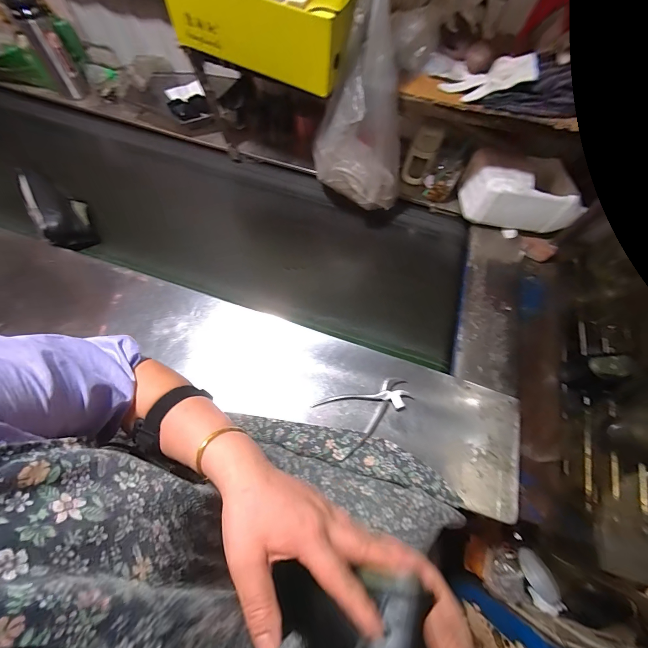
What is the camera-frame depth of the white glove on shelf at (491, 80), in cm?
58.0
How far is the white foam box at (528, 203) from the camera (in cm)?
75.6
